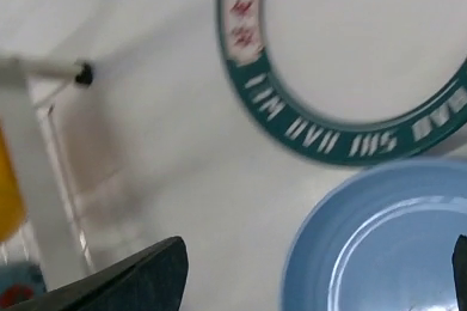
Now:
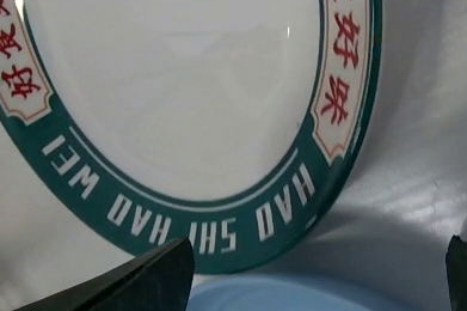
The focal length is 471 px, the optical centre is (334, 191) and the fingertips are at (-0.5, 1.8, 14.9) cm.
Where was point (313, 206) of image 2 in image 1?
[461, 114]
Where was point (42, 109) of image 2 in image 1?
[253, 57]
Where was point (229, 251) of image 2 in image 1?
[386, 152]
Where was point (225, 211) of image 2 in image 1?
[386, 127]
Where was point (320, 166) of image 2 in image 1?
out of view
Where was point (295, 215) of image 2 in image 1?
[447, 121]
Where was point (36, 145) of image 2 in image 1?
[241, 81]
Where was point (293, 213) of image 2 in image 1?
[446, 120]
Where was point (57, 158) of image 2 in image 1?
[255, 91]
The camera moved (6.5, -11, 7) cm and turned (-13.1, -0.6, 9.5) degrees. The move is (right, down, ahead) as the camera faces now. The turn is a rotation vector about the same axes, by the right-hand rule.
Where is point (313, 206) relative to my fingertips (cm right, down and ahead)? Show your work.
Same point in image 1: (461, 114)
Lens distortion: small
Corrected for the turn = (461, 114) rotated by (13.1, 0.6, -9.5) degrees = (451, -26)
Shift in y = -26 - 206 = -232 px
Pixels from centre = -26 - 191 = -217 px
Depth = (focal length * move down - pixels from centre * move ahead) / shift = (471 * (-11) - (-217) * 7) / (-232) = (-5181 - (-1519)) / (-232) = -3662 / (-232) = 15.8 cm
Right of the camera = (x - centre x) * depth / focal length = (313 - 334) * 15.8 / 471 = -0.7 cm
Down from the camera = (y - centre y) * depth / focal length = (206 - 191) * 15.8 / 471 = 0.5 cm
From the fingertips = (right, down, depth) - fingertips = (-0.7, 0.5, 15.8) - (-0.5, 1.8, 14.9) = (-0.2, -1.3, 0.9) cm
Between the fingers? no
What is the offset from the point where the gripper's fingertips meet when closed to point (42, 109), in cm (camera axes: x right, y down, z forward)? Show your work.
Same point in image 1: (253, 57)
Lens distortion: small
Corrected for the turn = (253, 57) rotated by (13.1, 0.6, -9.5) degrees = (218, -52)
Shift in x = 218 - 42 = 176 px
Pixels from centre = 218 - 334 = -116 px
Depth = (focal length * move right - pixels from centre * move ahead) / shift = (471 * 6.5 - (-116) * 7) / 176 = (3061.5 - (-812)) / 176 = 3873.5 / 176 = 22.0 cm
Right of the camera ≈ -13.8 cm
Down from the camera ≈ -3.9 cm
From the fingertips = (right, down, depth) - fingertips = (-13.8, -3.9, 22.0) - (-0.5, 1.8, 14.9) = (-13.3, -5.7, 7.1) cm
Between the fingers? no
